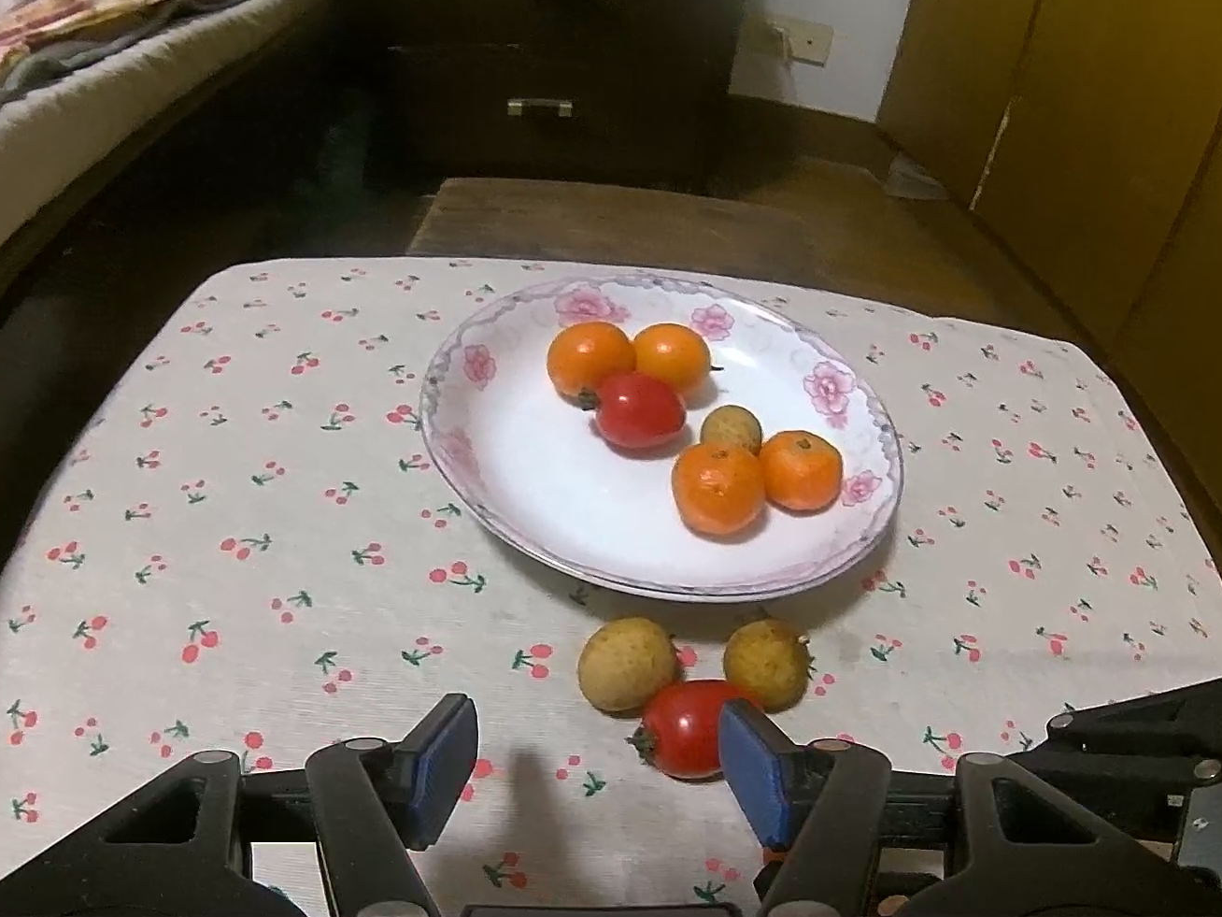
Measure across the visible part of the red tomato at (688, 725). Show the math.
Physical span ≈ 3.0 cm
Edge pixels: (665, 773), (712, 680)
Apparent span = √((712 - 665)² + (773 - 680)²) = 104 px
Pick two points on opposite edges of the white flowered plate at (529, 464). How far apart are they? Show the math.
Physical span ≈ 18.2 cm
Edge pixels: (423, 390), (901, 483)
Apparent span = √((901 - 423)² + (483 - 390)²) = 487 px
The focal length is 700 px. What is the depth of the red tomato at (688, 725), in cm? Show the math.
Distance = focal length · physical span / apparent span = 700 · 3.0 / 104 = 20.2 cm
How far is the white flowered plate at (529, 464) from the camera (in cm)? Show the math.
Distance = focal length · physical span / apparent span = 700 · 18.2 / 487 = 26.2 cm
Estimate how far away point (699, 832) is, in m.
0.19
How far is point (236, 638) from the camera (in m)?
0.21
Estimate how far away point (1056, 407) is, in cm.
35.1
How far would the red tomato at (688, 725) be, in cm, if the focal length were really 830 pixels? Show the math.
Distance = focal length · physical span / apparent span = 830 · 3.0 / 104 = 23.9 cm
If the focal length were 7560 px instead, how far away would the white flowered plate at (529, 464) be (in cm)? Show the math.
Distance = focal length · physical span / apparent span = 7560 · 18.2 / 487 = 282.5 cm
